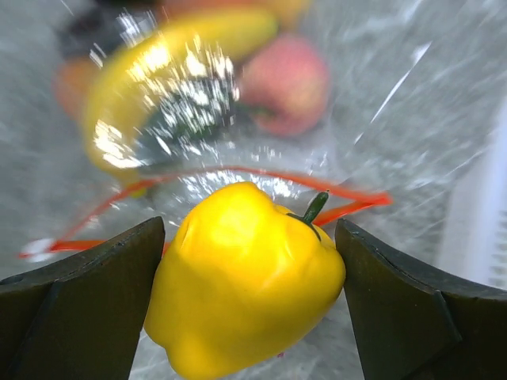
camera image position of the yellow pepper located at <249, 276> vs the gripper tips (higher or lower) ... lower
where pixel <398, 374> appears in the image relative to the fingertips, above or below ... below
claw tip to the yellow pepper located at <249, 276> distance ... 46 mm
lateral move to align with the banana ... left 70 mm
